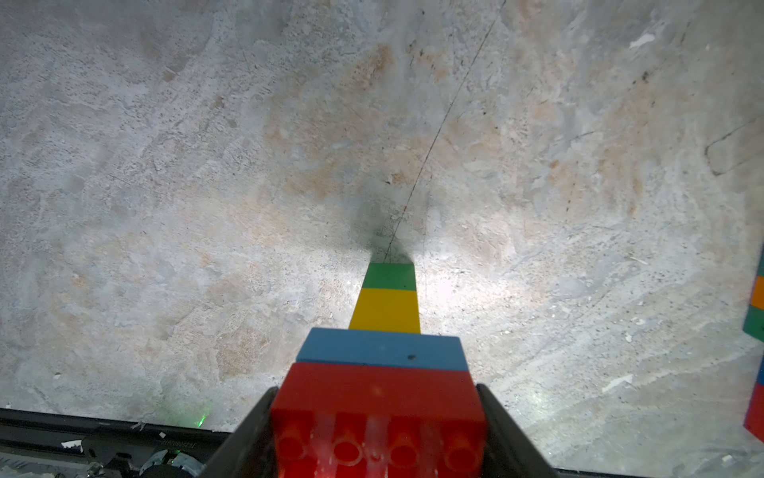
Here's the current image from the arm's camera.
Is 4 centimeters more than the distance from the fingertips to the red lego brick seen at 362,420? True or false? true
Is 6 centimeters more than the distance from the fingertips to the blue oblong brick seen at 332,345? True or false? true
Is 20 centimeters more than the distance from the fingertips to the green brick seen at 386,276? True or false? true
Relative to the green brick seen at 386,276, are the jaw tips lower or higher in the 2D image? lower
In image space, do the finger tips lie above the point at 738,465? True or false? true
